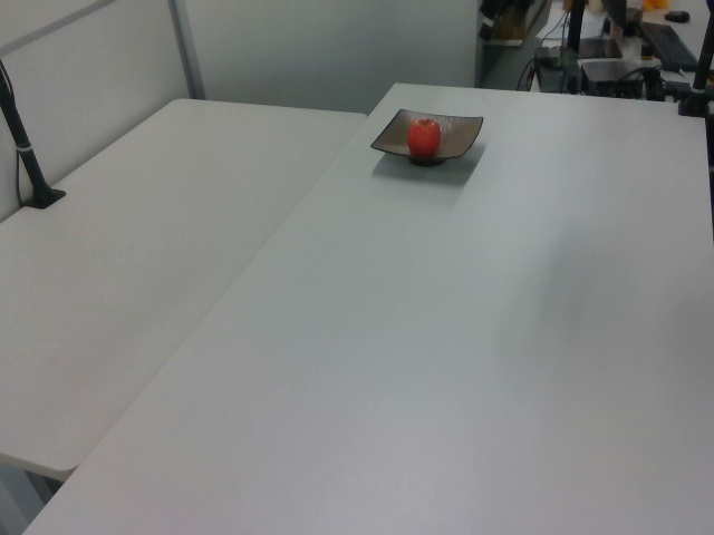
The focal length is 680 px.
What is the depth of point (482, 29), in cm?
105.8
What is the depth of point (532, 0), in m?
1.087
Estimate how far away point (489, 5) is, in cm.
103.6
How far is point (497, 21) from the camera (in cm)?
104.3
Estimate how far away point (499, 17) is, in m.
1.033
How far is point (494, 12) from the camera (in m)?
1.012
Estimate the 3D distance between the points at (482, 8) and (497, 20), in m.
0.035
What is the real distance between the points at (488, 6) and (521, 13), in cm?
11.2
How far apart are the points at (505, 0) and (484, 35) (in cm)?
5.9
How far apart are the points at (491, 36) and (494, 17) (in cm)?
4.5
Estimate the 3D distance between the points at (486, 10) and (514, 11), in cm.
12.1
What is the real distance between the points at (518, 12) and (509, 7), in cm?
9.4
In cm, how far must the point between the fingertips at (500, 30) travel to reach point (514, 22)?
4.4
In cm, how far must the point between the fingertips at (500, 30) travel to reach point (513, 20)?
4.4
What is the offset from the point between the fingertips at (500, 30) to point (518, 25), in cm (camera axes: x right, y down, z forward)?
3.4, -1.7, 2.3
